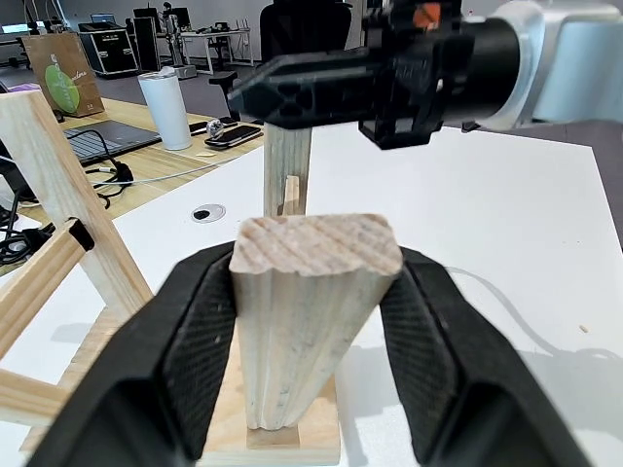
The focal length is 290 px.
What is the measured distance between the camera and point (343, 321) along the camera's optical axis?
89mm

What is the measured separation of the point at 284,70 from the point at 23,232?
1.645 ft

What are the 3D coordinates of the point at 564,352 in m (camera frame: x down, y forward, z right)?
(0.107, 0.281, 0.243)

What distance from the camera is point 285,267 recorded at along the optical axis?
0.07m

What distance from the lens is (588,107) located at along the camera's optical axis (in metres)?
0.15

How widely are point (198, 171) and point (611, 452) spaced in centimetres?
71.4

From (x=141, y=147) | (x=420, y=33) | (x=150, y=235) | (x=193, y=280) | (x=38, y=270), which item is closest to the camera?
(x=193, y=280)

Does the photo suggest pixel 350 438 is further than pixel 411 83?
Yes

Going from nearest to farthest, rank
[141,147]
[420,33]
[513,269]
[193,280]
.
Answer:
[193,280]
[420,33]
[513,269]
[141,147]

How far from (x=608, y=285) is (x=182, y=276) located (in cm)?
47.2

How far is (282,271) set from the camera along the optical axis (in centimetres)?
7.2

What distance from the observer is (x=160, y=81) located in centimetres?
66.6

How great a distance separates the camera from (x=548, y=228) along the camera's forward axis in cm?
43.6

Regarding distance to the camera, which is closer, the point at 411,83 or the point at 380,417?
the point at 411,83

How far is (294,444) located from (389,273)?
163mm

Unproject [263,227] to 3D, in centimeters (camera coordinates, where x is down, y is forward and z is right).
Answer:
(-0.4, 8.2, -1.3)

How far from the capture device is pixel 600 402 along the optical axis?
0.24m

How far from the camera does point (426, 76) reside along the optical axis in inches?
5.12

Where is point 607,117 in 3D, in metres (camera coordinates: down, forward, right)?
(-0.064, 0.152, 0.156)

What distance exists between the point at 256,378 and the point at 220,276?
0.07 m

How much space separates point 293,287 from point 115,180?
68.7 cm

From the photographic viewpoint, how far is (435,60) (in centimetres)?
12.8

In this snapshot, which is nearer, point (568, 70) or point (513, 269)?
point (568, 70)
